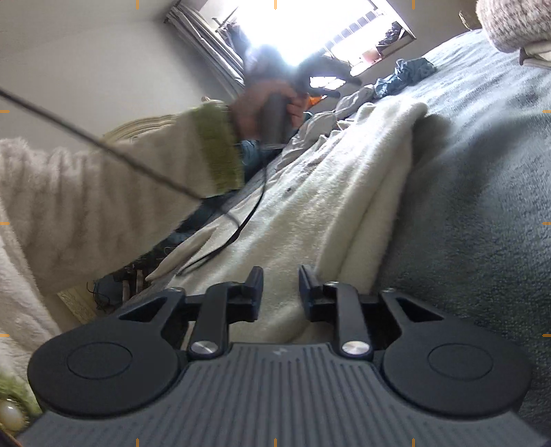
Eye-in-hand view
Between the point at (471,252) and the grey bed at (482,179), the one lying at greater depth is the grey bed at (482,179).
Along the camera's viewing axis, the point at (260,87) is 28.6 centimeters out.
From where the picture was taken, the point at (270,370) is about 5.3 centimeters away.
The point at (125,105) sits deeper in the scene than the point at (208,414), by 148.9 centimeters.
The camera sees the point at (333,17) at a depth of 216.0 centimeters.
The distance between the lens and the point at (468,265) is 7.7 centimeters.
